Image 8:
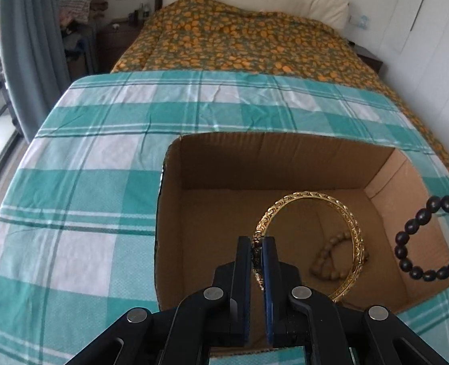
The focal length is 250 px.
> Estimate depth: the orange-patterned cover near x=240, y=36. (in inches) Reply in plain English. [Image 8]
Approximately 61.8 inches.
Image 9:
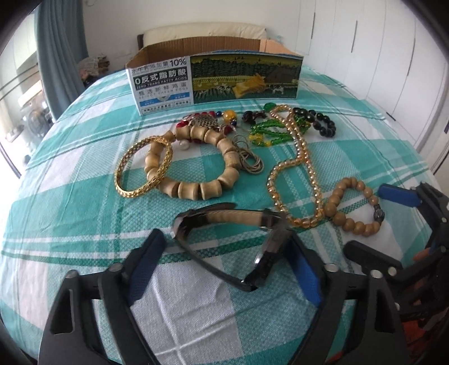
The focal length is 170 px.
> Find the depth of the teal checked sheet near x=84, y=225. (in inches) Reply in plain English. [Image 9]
Estimated at 4.7 inches.
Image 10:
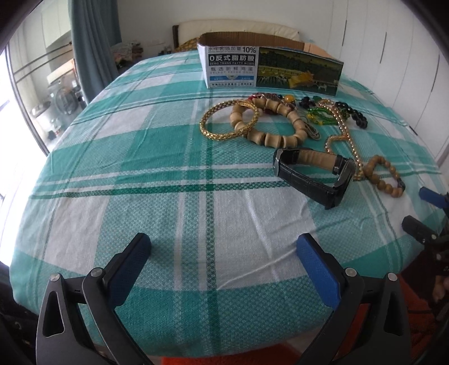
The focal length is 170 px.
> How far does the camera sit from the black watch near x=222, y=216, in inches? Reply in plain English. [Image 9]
About 4.4 inches from the camera.
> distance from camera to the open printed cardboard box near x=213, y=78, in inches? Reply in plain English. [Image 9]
8.5 inches from the camera.
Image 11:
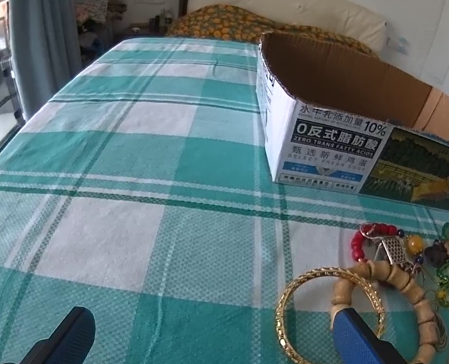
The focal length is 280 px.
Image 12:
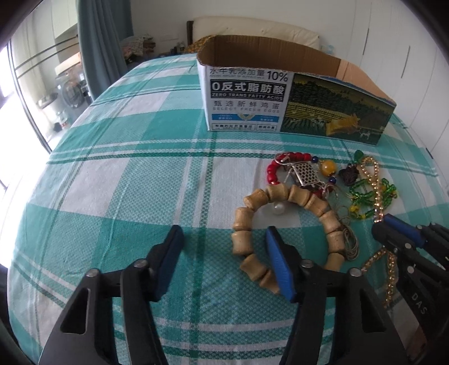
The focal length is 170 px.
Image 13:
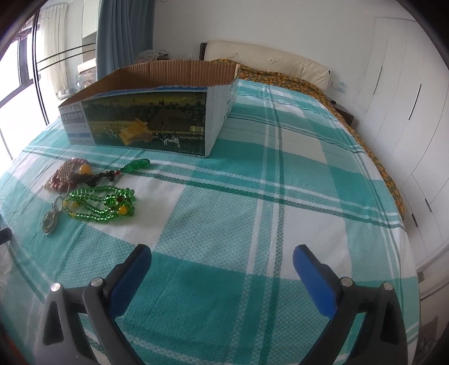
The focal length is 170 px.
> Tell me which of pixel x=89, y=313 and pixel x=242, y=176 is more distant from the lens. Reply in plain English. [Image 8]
Pixel x=242, y=176, by depth.
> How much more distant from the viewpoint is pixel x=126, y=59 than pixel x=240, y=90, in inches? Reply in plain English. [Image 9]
About 54.9 inches.
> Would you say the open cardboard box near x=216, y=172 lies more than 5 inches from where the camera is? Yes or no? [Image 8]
Yes
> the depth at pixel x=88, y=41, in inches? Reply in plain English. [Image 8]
I'd say 62.8 inches.
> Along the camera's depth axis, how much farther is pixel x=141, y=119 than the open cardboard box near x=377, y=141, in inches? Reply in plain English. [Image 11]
Something like 3.8 inches.
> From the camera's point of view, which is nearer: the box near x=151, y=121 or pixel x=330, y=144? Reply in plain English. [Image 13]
It's the box near x=151, y=121.
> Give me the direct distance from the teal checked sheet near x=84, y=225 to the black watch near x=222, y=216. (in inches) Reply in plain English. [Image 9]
~5.0 inches
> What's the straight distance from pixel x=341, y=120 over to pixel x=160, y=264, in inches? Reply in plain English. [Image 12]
It comes to 9.4 inches.
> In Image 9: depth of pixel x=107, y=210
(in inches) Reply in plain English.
Pixel x=107, y=210 sits about 5.1 inches away.
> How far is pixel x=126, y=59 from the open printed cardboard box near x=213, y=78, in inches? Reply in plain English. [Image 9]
Looks like 99.4 inches.
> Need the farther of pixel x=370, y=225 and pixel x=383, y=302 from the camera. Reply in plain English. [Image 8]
pixel x=370, y=225
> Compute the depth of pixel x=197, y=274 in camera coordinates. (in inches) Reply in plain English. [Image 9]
It's about 4.0 inches away.
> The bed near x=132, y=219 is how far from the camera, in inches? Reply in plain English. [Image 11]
7.8 inches from the camera.
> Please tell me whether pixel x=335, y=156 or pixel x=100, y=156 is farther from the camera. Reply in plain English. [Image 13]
Pixel x=335, y=156, it's more distant.
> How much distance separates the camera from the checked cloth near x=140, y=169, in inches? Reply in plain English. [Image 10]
The checked cloth near x=140, y=169 sits about 6.1 inches away.
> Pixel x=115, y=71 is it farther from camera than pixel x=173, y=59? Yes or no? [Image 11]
No
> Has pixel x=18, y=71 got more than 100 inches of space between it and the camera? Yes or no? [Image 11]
No
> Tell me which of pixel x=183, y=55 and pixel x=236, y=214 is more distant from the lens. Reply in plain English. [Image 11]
Pixel x=183, y=55, by depth.
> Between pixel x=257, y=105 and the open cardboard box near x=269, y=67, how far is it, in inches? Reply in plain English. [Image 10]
Roughly 4.5 inches.
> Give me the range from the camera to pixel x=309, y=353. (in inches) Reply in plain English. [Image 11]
I'd say 5.4 inches.
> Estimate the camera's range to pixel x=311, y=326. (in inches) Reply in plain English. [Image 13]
Around 3.4 inches.
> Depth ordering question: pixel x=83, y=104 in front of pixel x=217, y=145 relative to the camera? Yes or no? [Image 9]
No
